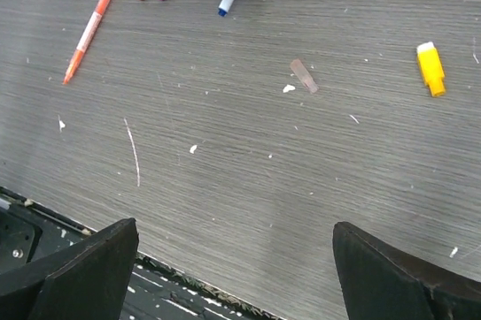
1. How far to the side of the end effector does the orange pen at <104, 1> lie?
Close to 157 mm left.
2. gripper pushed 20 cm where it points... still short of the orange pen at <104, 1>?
yep
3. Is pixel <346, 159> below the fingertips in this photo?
Nope.
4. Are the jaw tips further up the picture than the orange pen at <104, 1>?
Nope.
